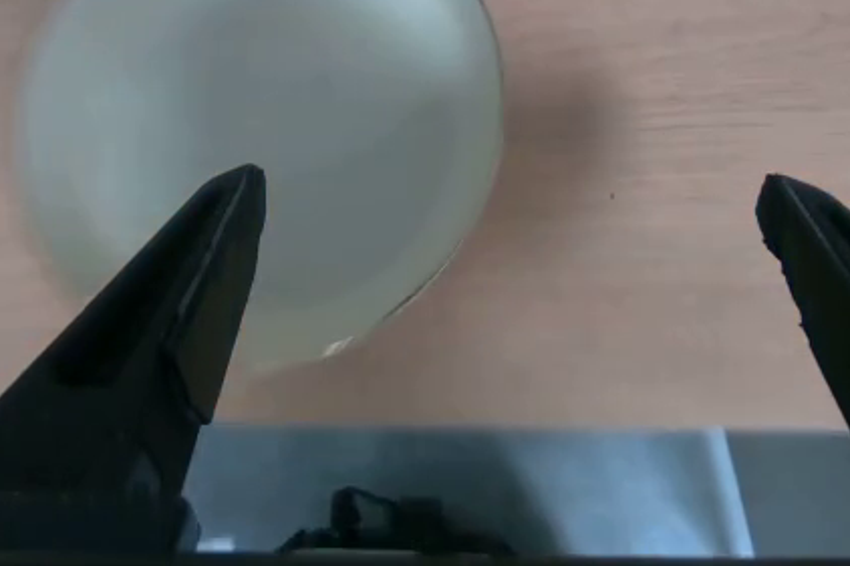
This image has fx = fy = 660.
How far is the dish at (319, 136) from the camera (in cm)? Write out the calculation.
Real size ≈ 15.2 cm
Edge pixels: (44, 22), (481, 204)
Size in pixels = sqrt((481 - 44)^2 + (204 - 22)^2) = 473 px
Distance = focal length * real size / size in pixels = 660 * 15.2 / 473 = 21.2 cm
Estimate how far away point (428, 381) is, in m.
0.185
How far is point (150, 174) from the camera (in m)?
0.203
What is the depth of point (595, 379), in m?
0.181
